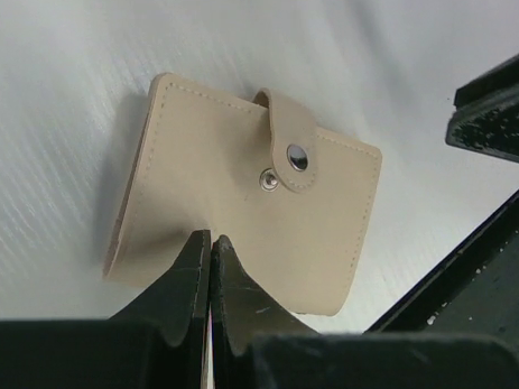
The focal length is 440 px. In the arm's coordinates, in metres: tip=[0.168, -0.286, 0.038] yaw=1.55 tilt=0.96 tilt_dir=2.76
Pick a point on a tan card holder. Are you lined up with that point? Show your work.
Tan card holder: pixel (249, 172)
Where the gripper would land if lowered straight down: (180, 239)
Gap right in the image ≈ 0.018 m
Gap up in the image ≈ 0.026 m
Image right, in the arm's axes = (cos(yaw), sin(yaw)) = (cos(1.55), sin(1.55)) = (0.021, 1.000)
Image up, in the arm's axes = (-sin(yaw), cos(yaw)) = (-1.000, 0.021)
Move = gap right · image right + gap up · image up = 0.018 · (0.021, 1.000) + 0.026 · (-1.000, 0.021) = (-0.026, 0.019) m
Target = tip + move = (0.168, -0.286) + (-0.026, 0.019) = (0.142, -0.267) m
Distance to move = √((-0.026)² + 0.019²) = 0.032 m
Lined up (within 0.02 m)? 0.032 ≥ 0.02, so no
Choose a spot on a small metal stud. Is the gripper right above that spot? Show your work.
Small metal stud: pixel (269, 181)
Where the gripper would land if lowered straight down: (180, 239)
Gap right in the image ≈ 0.028 m
Gap up in the image ≈ 0.023 m
Image right, in the arm's axes = (cos(yaw), sin(yaw)) = (cos(1.55), sin(1.55)) = (0.021, 1.000)
Image up, in the arm's axes = (-sin(yaw), cos(yaw)) = (-1.000, 0.021)
Move = gap right · image right + gap up · image up = 0.028 · (0.021, 1.000) + 0.023 · (-1.000, 0.021) = (-0.022, 0.028) m
Target = tip + move = (0.168, -0.286) + (-0.022, 0.028) = (0.146, -0.258) m
Distance to move = √((-0.022)² + 0.028²) = 0.036 m
Lined up (within 0.02 m)? 0.036 ≥ 0.02, so no
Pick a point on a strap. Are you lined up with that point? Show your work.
Strap: pixel (294, 128)
Where the gripper would land if lowered straight down: (180, 239)
Gap right in the image ≈ 0.034 m
Gap up in the image ≈ 0.043 m
Image right, in the arm's axes = (cos(yaw), sin(yaw)) = (cos(1.55), sin(1.55)) = (0.021, 1.000)
Image up, in the arm's axes = (-sin(yaw), cos(yaw)) = (-1.000, 0.021)
Move = gap right · image right + gap up · image up = 0.034 · (0.021, 1.000) + 0.043 · (-1.000, 0.021) = (-0.042, 0.035) m
Target = tip + move = (0.168, -0.286) + (-0.042, 0.035) = (0.126, -0.251) m
Distance to move = √((-0.042)² + 0.035²) = 0.055 m
Lined up (within 0.02 m)? 0.055 ≥ 0.02, so no
